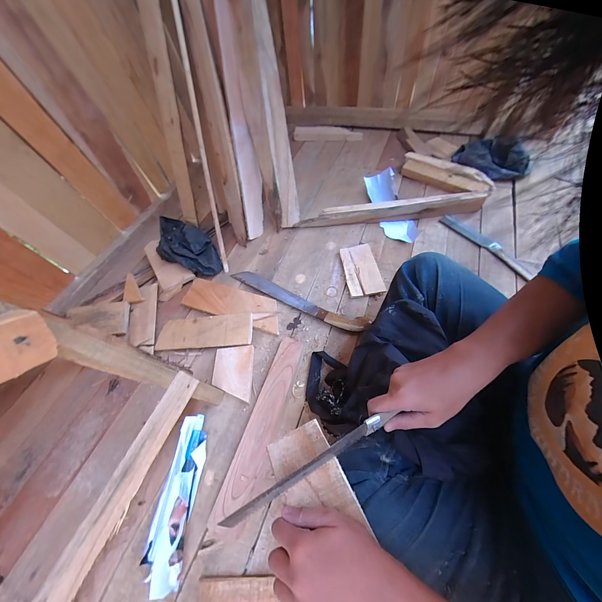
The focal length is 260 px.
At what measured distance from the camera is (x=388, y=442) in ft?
1.19

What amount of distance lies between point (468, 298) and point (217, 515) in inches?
23.79

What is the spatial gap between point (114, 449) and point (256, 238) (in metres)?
0.67

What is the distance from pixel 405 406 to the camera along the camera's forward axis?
0.30 meters

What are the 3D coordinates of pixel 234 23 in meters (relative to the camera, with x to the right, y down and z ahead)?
(-0.176, -0.730, 0.689)

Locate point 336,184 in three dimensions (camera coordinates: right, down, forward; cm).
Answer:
(14.1, -46.8, 105.6)

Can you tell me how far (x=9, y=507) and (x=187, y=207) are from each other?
84.1 cm

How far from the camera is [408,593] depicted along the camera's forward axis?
22.2 centimetres

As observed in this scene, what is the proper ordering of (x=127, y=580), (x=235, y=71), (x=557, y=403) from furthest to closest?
(x=235, y=71)
(x=127, y=580)
(x=557, y=403)

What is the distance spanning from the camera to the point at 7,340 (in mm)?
221

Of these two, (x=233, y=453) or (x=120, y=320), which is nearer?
(x=233, y=453)

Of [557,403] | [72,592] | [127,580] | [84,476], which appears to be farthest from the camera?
[84,476]

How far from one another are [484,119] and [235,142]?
1168 mm

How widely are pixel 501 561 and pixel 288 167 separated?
3.183 feet

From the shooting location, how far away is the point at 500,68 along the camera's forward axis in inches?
43.02

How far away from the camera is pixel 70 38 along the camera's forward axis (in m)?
0.70

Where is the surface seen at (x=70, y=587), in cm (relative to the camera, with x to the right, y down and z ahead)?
(-28.8, 35.8, 32.8)

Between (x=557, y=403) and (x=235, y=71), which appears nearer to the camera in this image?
(x=557, y=403)

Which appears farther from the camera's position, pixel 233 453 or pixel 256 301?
pixel 256 301

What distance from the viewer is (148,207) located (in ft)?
3.31

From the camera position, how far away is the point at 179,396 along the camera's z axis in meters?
0.44

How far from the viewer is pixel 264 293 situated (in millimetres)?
761

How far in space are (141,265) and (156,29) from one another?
0.63m
